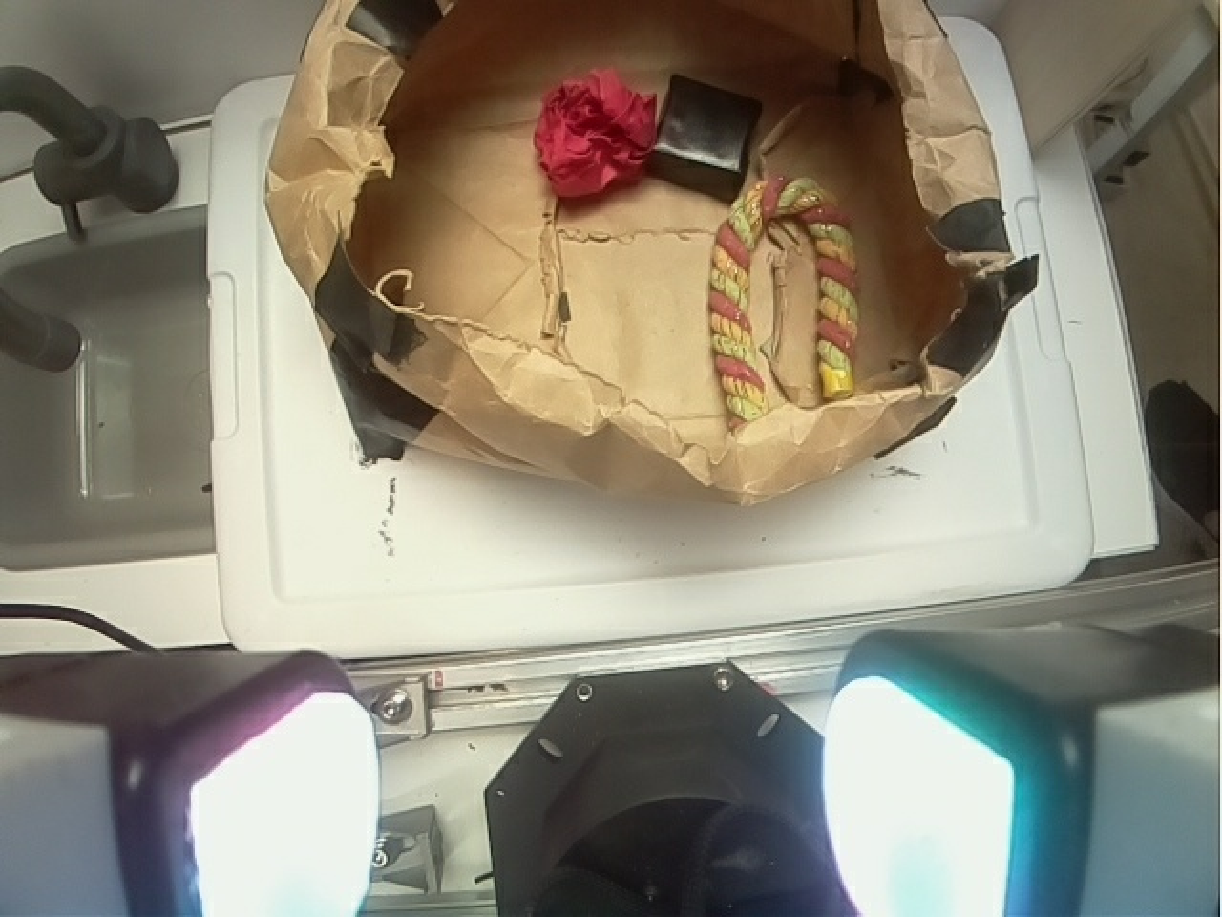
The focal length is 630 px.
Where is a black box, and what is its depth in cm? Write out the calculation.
Location: (707, 136)
Opposite edges: (690, 190), (717, 89)
Apparent size = sqrt((717 - 690)^2 + (190 - 89)^2) = 105 px
True size: about 4.7 cm
Distance = focal length * true size / apparent size = 630 * 4.7 / 105 = 28.2 cm
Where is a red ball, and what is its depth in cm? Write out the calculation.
Location: (594, 136)
Opposite edges: (539, 152), (655, 113)
Apparent size = sqrt((655 - 539)^2 + (152 - 113)^2) = 122 px
True size: about 5.6 cm
Distance = focal length * true size / apparent size = 630 * 5.6 / 122 = 28.9 cm
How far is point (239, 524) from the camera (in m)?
0.303
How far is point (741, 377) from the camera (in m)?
0.281
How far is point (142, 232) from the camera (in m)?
0.339
